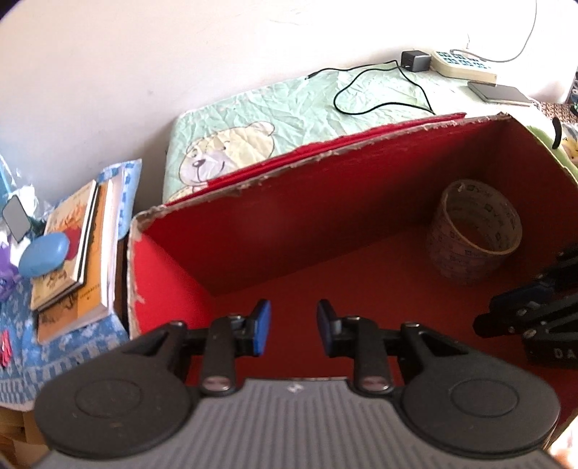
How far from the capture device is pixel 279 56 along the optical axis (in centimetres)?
43.7

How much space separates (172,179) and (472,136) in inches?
14.74

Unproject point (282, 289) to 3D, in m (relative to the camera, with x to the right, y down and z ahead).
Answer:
(-0.014, 0.046, 0.243)

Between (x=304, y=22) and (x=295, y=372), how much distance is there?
555mm

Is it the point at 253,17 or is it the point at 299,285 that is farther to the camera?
the point at 253,17

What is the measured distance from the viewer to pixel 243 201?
155mm

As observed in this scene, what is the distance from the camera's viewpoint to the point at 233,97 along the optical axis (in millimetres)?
471

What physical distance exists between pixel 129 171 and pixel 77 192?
0.366 ft

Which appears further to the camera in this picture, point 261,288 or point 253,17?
point 253,17

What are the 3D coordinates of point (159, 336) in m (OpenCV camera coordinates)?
(-0.049, 0.034, 0.082)

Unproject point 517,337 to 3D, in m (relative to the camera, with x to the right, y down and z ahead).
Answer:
(0.211, 0.094, 0.180)

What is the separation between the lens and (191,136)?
416mm

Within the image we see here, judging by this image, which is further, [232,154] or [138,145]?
[138,145]

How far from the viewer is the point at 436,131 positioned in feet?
0.503

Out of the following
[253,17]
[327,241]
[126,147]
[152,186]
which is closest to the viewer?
[327,241]

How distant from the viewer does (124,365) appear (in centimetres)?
5.8

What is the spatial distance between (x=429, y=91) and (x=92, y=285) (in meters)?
0.637

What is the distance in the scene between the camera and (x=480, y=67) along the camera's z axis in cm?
41.3

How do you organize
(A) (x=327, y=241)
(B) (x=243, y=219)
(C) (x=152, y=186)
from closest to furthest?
1. (B) (x=243, y=219)
2. (A) (x=327, y=241)
3. (C) (x=152, y=186)

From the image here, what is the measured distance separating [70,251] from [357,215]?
386 mm

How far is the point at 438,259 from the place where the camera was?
22.1cm

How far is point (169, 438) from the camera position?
0.039 m

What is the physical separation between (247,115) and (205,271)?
325 mm
